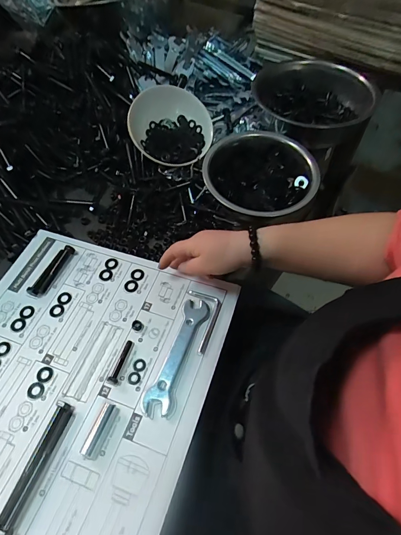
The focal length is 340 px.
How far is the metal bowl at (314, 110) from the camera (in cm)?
63.1
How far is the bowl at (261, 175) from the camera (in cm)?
54.2
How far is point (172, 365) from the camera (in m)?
0.417
